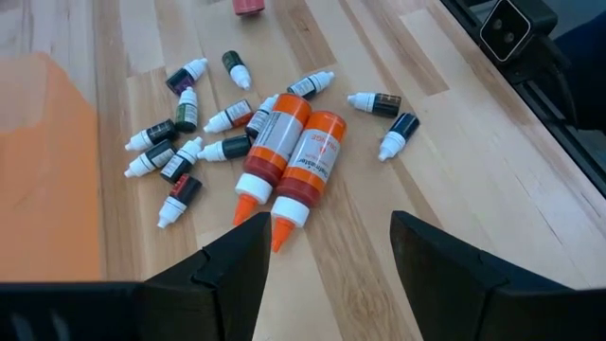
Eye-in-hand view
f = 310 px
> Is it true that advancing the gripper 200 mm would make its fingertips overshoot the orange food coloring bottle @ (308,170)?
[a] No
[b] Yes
[b] Yes
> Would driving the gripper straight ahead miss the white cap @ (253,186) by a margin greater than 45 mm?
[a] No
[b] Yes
[b] Yes
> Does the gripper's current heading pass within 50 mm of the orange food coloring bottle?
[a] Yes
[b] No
[a] Yes
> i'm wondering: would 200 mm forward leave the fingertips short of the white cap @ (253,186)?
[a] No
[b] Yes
[a] No
